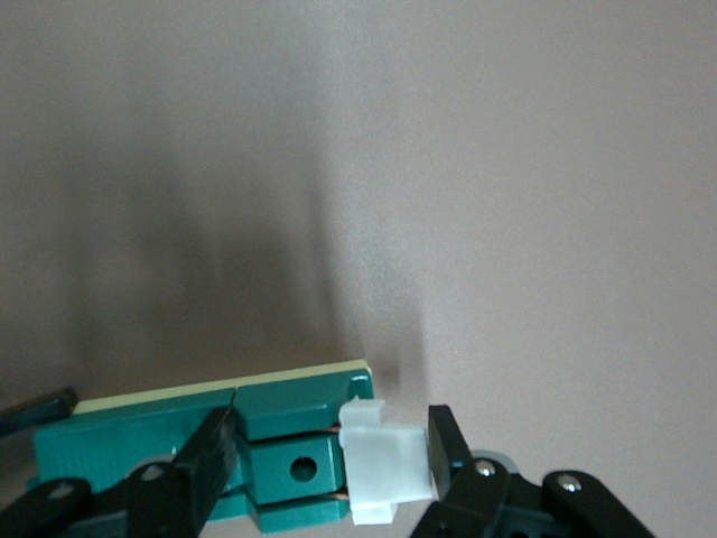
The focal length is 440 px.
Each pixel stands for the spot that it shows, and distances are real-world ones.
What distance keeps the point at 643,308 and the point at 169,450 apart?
21.7 cm

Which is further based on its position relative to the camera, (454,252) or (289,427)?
(454,252)

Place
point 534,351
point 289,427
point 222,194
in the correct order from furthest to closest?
point 534,351
point 222,194
point 289,427

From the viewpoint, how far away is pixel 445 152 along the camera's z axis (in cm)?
19.1

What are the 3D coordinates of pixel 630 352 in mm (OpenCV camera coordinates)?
(131, 40, 209)

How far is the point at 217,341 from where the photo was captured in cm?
18.1

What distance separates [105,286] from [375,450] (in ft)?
0.408

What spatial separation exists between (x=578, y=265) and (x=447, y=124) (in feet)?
0.295

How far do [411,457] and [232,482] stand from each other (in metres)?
0.065

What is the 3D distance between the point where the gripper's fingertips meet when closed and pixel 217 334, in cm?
6.2

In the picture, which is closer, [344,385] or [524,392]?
[344,385]

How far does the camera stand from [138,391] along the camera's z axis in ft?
0.583

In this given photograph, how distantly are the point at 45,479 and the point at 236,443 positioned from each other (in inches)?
2.61

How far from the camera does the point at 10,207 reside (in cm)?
16.7

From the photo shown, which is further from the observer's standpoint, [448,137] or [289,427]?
[448,137]

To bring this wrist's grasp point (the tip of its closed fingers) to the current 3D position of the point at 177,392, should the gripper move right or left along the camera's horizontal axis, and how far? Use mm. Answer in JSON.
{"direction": "left", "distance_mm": 62}

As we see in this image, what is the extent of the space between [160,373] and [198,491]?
2.97 inches

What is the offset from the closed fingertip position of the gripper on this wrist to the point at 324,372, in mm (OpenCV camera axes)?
(-4, -18, 14)

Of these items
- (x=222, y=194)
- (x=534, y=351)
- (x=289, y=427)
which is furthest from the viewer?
(x=534, y=351)

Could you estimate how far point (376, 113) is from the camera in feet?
0.611

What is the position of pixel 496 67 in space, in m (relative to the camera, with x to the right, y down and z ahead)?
(0.061, -0.091, 0.193)

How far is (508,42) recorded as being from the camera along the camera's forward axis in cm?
19.3

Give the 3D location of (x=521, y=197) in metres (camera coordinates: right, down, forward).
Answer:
(0.073, -0.033, 0.197)

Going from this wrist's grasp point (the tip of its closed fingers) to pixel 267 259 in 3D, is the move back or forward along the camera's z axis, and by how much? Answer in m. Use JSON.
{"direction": "forward", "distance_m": 0.019}

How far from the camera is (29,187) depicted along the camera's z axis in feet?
0.552

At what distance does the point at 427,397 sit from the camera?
0.196 metres

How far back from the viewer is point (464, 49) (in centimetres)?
19.0
